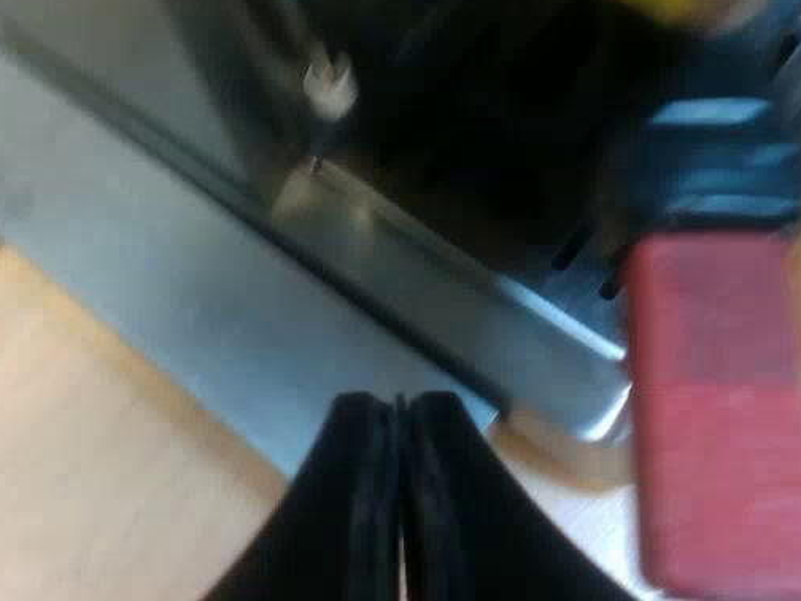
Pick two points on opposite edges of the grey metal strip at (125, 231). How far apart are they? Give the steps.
Real size ≈ 4.8 cm
Edges: (77, 298), (170, 172)
Apparent size = √((170 − 77)² + (298 − 172)²) = 157 px
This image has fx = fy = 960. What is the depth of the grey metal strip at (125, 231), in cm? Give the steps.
Distance from the camera = focal length × real size / apparent size = 960 × 4.8 / 157 = 29.4 cm
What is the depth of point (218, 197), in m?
0.302
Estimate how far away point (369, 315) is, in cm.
28.4
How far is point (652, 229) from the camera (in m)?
0.132
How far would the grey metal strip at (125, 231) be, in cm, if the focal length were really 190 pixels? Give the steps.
Distance from the camera = focal length × real size / apparent size = 190 × 4.8 / 157 = 5.8 cm
